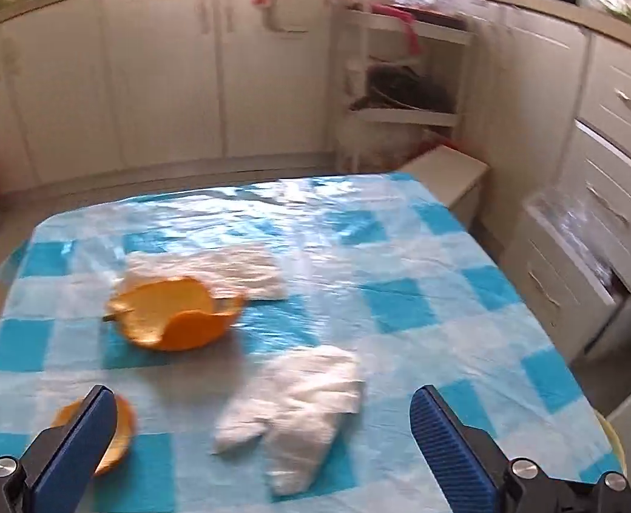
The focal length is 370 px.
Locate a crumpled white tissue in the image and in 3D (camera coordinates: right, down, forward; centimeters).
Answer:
[295,419], at (-1.0, 9.7, 20.9)

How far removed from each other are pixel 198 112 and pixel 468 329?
112.1cm

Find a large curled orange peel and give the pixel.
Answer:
(173, 316)

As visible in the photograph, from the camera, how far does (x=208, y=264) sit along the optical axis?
1.069 feet

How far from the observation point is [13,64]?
80.3 centimetres

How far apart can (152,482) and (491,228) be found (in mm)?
1087

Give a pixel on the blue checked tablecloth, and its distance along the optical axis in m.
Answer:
[386, 498], 0.190 m

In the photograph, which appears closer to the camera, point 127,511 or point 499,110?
point 127,511

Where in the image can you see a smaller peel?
(122, 431)

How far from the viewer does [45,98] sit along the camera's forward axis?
0.93m

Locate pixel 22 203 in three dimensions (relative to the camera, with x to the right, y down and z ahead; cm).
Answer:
(-113.1, -23.9, 112.7)

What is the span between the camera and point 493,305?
324mm

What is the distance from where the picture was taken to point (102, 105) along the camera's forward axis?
1.02m

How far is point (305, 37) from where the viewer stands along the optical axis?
1052 mm

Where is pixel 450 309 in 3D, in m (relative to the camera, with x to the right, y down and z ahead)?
(0.122, 0.045, 0.318)

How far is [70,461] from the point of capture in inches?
2.57

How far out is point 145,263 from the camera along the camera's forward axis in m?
0.30

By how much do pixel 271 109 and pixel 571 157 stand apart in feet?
3.04

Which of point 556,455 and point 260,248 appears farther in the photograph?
point 260,248

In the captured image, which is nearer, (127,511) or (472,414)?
(127,511)

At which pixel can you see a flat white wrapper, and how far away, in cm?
[216,271], 32.3 cm

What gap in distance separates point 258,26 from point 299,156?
50.1 centimetres
